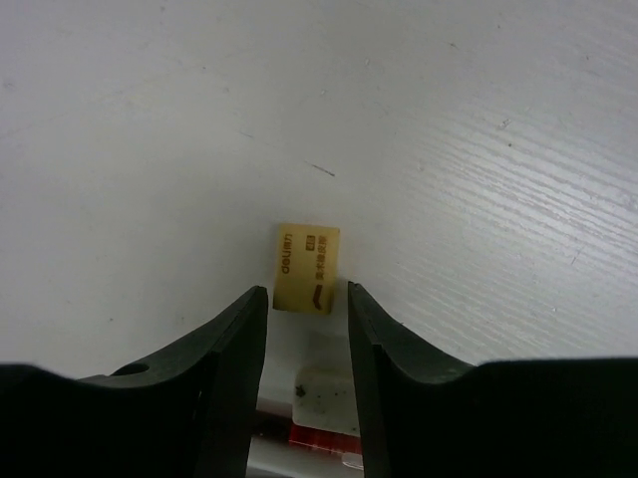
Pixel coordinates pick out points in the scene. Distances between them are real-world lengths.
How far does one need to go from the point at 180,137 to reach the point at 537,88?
138mm

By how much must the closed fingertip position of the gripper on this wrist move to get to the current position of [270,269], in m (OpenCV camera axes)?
(-0.015, -0.008, 0.010)

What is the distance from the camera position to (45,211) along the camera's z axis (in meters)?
0.176

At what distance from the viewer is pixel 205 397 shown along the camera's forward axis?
0.234 ft

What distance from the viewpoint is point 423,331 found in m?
0.150

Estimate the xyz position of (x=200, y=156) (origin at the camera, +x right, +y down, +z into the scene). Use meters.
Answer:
(-0.049, -0.035, 0.161)

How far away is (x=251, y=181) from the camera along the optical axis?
158 mm

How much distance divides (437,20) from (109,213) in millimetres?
154

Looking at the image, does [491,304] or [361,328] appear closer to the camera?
[361,328]

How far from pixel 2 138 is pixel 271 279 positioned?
0.463 ft

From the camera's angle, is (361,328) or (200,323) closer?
(361,328)

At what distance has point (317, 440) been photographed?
0.151 meters

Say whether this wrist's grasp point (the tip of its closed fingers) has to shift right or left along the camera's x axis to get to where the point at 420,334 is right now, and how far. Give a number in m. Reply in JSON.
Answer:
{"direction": "right", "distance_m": 0.043}

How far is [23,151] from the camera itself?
0.578 feet

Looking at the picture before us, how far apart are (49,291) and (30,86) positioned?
0.092 m

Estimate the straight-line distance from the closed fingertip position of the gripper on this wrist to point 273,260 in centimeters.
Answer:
2.0

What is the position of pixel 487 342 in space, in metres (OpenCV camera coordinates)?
(0.062, 0.037, 0.146)

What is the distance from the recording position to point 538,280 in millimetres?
142

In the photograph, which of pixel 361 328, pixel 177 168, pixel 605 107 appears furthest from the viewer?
pixel 177 168

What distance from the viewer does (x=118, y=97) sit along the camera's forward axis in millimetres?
167

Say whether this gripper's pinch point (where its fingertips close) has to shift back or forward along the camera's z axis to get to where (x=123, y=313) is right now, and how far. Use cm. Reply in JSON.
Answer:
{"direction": "forward", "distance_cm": 2.2}

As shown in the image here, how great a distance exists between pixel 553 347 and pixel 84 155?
20.5 centimetres

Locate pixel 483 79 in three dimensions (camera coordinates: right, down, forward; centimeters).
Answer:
(5.9, -5.9, 14.2)

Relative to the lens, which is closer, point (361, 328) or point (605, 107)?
point (361, 328)

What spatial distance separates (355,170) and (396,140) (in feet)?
0.062

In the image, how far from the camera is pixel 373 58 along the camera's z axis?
5.82 inches

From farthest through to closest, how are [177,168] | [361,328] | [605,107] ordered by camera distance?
[177,168]
[605,107]
[361,328]
